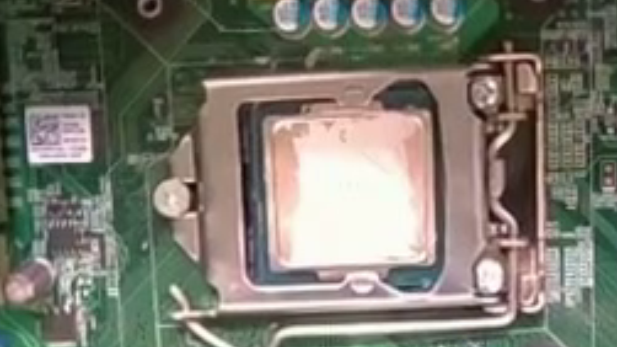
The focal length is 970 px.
Prompt: How wide is the square silver processor seen at [347, 171], so I know how far to open the claw?
Response: The physical width of the square silver processor seen at [347, 171] comes out to 33 millimeters.

Prompt: Looking at this photo, what's the depth of the motherboard seen at [237, 70]?
Response: Measured from the camera, the motherboard seen at [237, 70] is 188 millimeters away.

Prompt: What is the direct line distance between the motherboard seen at [237, 70] and the square silver processor seen at [347, 171]?
Response: The distance from the motherboard seen at [237, 70] to the square silver processor seen at [347, 171] is 29 millimeters.

